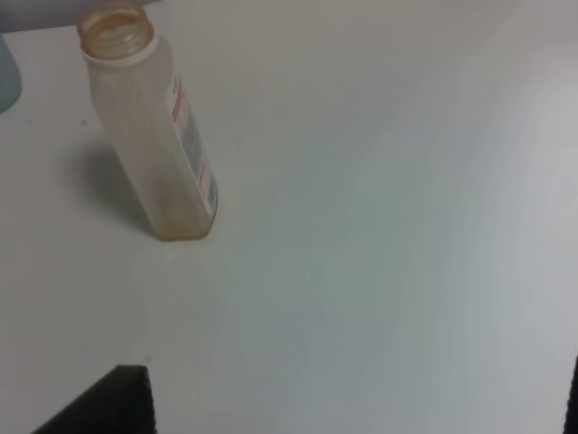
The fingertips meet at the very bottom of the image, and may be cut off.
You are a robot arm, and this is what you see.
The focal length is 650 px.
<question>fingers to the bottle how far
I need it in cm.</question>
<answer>26.3</answer>
